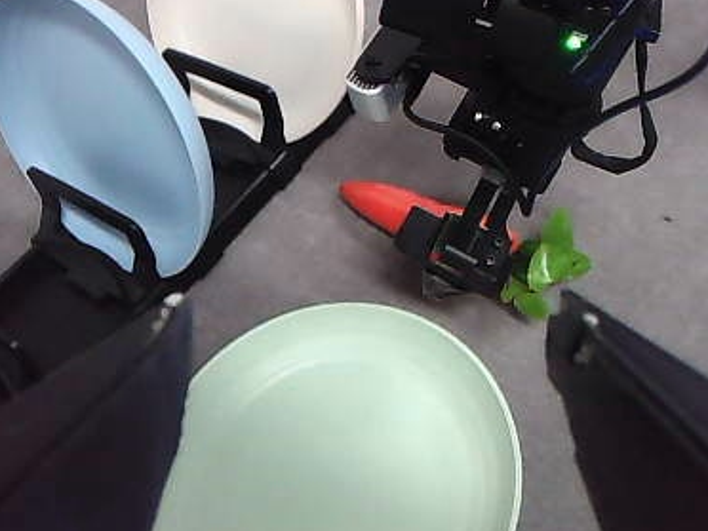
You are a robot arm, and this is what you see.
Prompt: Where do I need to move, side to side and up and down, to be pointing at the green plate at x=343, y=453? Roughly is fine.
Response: 17 mm to the left / 256 mm down

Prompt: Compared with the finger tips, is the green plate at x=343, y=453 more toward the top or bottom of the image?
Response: Bottom

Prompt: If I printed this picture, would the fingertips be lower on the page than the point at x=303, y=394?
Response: No

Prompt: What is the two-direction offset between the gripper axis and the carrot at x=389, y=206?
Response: 10 mm to the right / 166 mm down

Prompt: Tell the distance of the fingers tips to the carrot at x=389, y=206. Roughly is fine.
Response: Roughly 443 mm

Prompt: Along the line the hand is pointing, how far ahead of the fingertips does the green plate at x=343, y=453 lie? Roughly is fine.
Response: Roughly 276 mm

